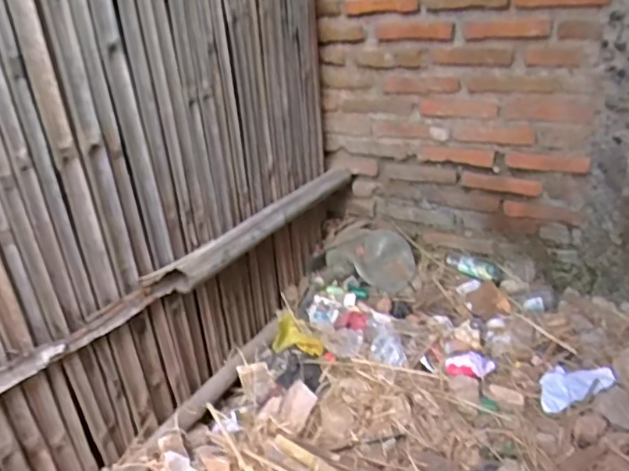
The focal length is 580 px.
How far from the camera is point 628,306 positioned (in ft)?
4.890

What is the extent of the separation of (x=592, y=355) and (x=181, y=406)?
0.924 metres

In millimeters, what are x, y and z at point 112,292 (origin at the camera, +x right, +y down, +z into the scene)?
(-361, 101, 1039)

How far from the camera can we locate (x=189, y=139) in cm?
118.7

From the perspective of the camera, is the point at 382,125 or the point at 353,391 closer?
the point at 353,391

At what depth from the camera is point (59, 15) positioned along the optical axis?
91.0 centimetres

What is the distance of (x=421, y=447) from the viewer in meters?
1.139

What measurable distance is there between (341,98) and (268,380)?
2.872 feet

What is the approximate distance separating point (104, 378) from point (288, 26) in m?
0.952

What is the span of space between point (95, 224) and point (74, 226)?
4.2cm

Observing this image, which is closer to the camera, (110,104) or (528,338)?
(110,104)

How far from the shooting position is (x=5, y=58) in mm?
833

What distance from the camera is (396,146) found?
1.712 m

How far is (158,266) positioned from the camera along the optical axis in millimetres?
1135

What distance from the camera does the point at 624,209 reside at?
148.3cm

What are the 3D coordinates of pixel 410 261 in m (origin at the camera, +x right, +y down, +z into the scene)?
(0.278, 0.076, 1.686)

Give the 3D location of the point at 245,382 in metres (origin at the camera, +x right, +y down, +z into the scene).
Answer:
(-0.156, 0.332, 1.311)

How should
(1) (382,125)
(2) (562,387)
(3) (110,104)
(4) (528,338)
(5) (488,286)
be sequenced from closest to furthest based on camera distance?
(3) (110,104) < (2) (562,387) < (4) (528,338) < (5) (488,286) < (1) (382,125)

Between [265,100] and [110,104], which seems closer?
[110,104]

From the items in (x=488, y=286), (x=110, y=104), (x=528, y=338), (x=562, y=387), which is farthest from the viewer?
(x=488, y=286)

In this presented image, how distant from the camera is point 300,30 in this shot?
1.535 meters

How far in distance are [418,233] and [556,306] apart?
447 millimetres

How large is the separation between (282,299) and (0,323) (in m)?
0.801
